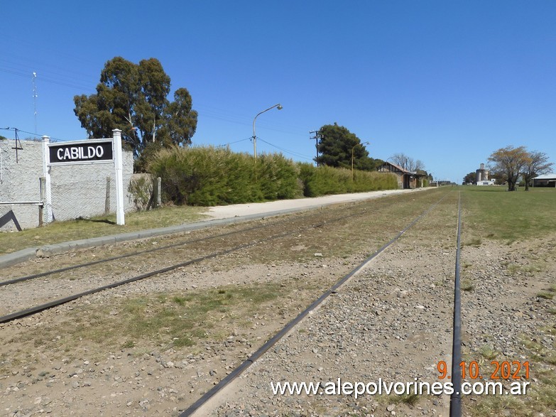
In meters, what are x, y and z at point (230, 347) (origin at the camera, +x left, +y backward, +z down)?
(0.46, -3.67, 1.33)

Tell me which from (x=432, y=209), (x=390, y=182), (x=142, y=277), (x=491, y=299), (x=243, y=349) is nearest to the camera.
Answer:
(x=243, y=349)

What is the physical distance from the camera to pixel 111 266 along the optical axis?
24.0ft

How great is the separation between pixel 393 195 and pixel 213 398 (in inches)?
1826

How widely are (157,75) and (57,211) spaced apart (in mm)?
35316

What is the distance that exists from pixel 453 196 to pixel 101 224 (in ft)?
133

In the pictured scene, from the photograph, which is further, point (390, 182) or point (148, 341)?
point (390, 182)

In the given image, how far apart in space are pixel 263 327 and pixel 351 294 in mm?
1668

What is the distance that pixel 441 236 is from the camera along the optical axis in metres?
10.9

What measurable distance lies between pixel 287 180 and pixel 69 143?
19.5 m

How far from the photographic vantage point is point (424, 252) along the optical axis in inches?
336

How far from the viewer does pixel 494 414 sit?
8.52 ft

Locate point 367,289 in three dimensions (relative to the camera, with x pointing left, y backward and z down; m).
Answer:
(-1.30, -5.57, 1.18)

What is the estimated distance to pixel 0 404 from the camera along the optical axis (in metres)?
2.77

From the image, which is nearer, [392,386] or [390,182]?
[392,386]

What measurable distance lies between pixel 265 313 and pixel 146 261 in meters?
4.10

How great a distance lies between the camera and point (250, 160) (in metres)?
25.9

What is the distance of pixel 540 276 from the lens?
620 cm

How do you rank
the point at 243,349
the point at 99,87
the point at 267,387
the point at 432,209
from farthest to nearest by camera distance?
the point at 99,87, the point at 432,209, the point at 243,349, the point at 267,387

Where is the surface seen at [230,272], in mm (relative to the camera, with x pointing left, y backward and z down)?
(840, -6781, 1129)

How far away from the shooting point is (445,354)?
3480 millimetres

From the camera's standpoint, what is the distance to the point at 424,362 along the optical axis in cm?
333

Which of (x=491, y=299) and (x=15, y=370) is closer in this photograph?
(x=15, y=370)
